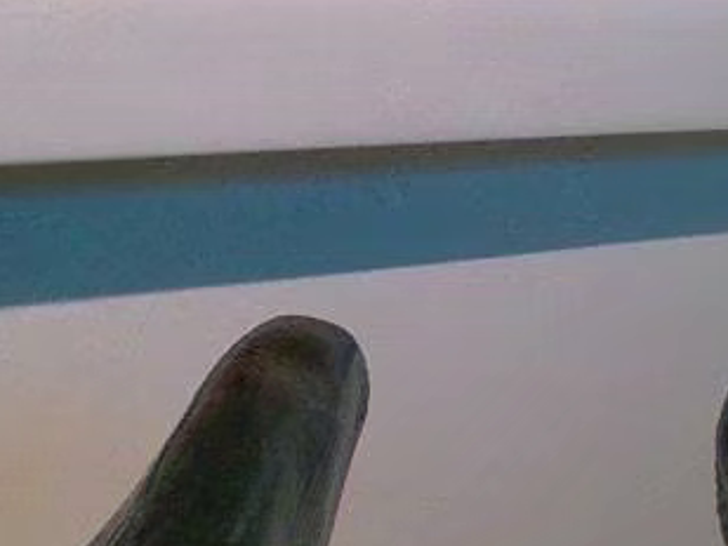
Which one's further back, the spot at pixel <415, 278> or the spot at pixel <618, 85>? spot at pixel <415, 278>
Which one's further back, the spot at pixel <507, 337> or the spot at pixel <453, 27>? spot at pixel <507, 337>
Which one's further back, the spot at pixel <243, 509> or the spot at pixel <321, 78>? spot at pixel <321, 78>
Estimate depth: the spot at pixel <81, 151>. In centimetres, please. 18.4
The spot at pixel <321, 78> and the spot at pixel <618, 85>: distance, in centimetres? 6.6
